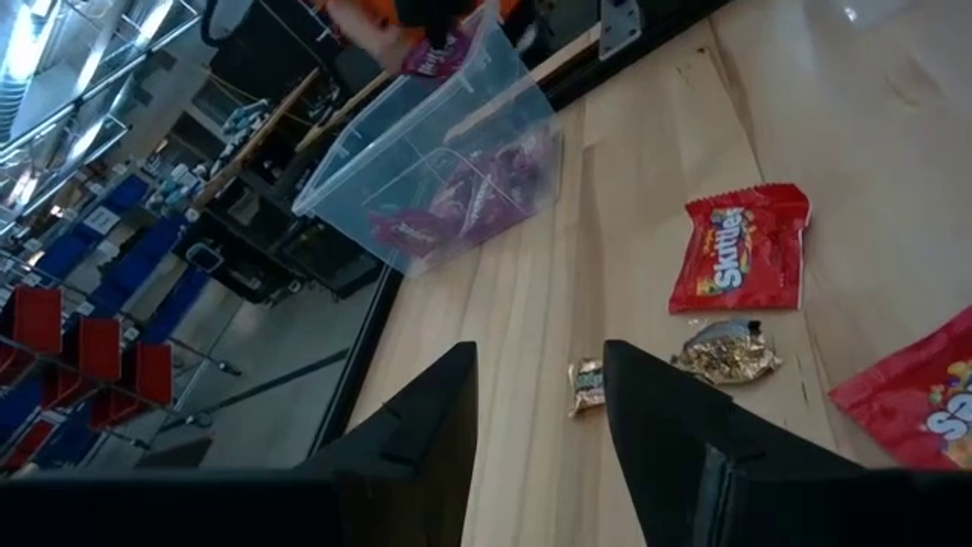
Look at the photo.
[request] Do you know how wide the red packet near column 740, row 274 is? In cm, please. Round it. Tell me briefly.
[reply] 6 centimetres, roughly.
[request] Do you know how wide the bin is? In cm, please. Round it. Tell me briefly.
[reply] 25 centimetres, roughly.
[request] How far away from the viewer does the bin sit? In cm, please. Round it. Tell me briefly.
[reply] Somewhere near 45 centimetres.
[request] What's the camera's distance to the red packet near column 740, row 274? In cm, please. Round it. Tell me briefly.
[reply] 26 centimetres, roughly.
